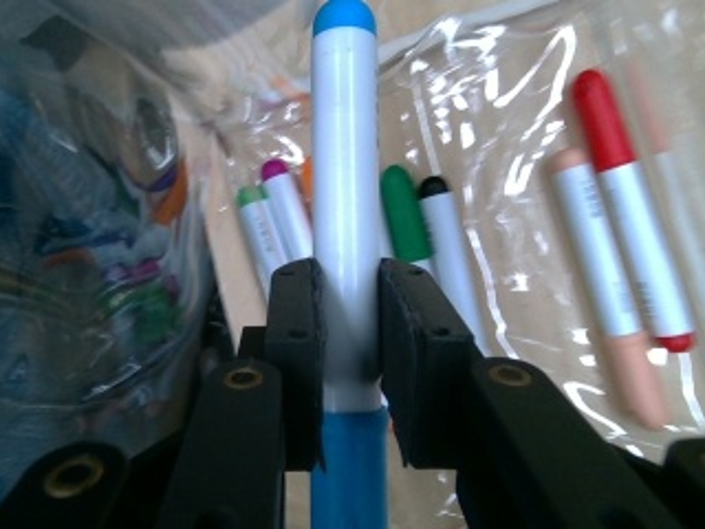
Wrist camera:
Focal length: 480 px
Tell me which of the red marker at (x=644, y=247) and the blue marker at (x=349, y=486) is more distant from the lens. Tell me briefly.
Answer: the red marker
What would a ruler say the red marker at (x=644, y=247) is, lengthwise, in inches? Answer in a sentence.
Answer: I'd say 5.3 in.
